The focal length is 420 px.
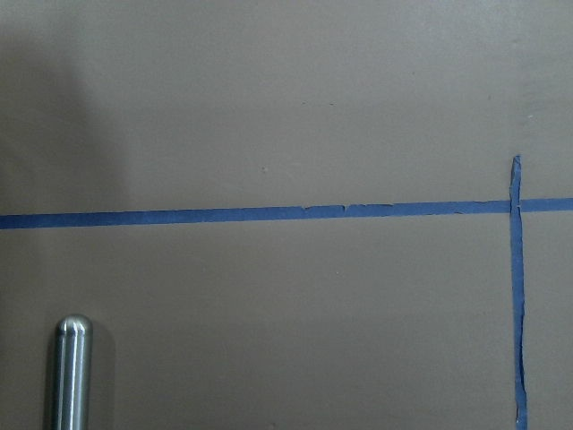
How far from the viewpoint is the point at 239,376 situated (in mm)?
310

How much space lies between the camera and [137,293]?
305mm

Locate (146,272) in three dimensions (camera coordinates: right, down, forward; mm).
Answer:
(-103, 41, 306)

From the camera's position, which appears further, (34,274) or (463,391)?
(463,391)

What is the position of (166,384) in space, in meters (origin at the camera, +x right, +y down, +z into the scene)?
(-0.088, 0.123, 0.307)

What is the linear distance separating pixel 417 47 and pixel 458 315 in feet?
0.687

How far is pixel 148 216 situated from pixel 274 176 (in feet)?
0.320

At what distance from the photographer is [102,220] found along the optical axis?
0.304 m

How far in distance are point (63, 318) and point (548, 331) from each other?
0.364m

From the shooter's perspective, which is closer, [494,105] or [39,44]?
[39,44]

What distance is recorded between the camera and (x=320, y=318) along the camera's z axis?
1.033 ft

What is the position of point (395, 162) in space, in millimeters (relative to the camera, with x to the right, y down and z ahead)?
(83, -42, 319)

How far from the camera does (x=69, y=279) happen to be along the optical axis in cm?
30.2

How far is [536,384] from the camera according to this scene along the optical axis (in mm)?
326

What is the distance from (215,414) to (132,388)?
63mm

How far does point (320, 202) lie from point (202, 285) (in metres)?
0.108

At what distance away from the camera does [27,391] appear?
29.9cm

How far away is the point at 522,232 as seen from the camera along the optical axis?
0.326 meters

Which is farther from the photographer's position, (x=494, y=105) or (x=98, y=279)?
(x=494, y=105)

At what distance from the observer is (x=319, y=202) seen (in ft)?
1.034

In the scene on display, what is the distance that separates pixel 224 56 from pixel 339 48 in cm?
8.7
